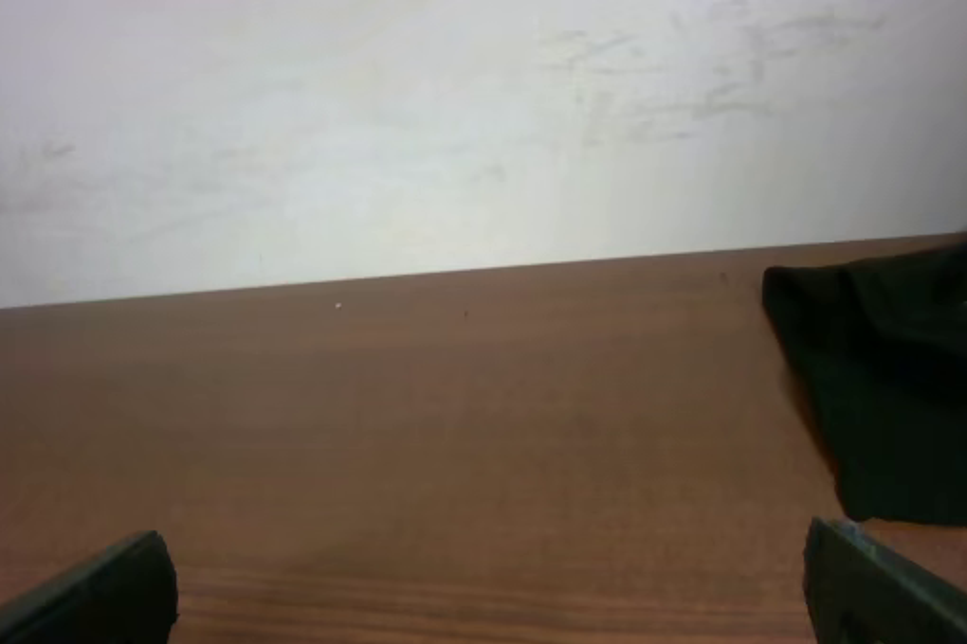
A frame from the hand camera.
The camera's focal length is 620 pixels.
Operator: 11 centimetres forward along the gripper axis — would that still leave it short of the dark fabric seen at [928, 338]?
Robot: yes
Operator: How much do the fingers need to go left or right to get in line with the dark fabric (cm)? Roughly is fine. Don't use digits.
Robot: twenty-five centimetres to the right
